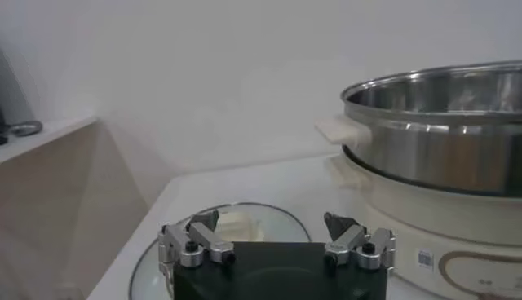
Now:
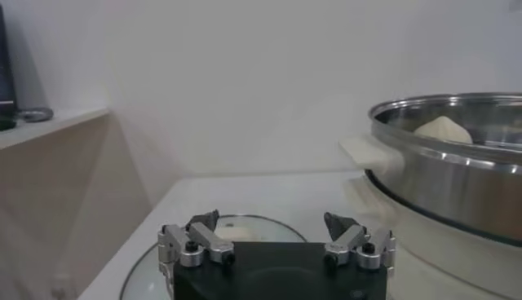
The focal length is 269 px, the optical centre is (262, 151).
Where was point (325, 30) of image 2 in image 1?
[297, 21]
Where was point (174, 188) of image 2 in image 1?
[169, 187]
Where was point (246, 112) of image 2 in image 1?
[230, 107]
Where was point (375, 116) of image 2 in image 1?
[347, 98]
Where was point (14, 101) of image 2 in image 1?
[1, 119]
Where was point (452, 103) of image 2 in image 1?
[414, 79]
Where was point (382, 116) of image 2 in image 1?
[355, 98]
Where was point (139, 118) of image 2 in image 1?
[126, 123]
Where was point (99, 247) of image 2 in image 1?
[101, 252]
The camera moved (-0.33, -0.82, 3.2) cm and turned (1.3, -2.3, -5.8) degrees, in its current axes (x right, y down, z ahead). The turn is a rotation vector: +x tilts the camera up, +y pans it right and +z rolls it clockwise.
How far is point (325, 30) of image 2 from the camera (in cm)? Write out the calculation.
In image 1: (297, 21)
Lens distortion: small
With the camera's turn undone = (297, 21) rotated by (-1.3, 2.3, 5.8) degrees = (320, 32)
Shift in x = 320 - 325 = -5 px, too small to triangulate
Estimated depth ≈ 59.3 cm
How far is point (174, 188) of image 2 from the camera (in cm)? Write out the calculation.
In image 1: (169, 187)
Lens distortion: small
With the camera's turn undone = (169, 187) rotated by (-1.3, 2.3, 5.8) degrees = (177, 184)
Shift in y = 184 - 188 = -4 px, too small to triangulate
Estimated depth ≈ 67.9 cm
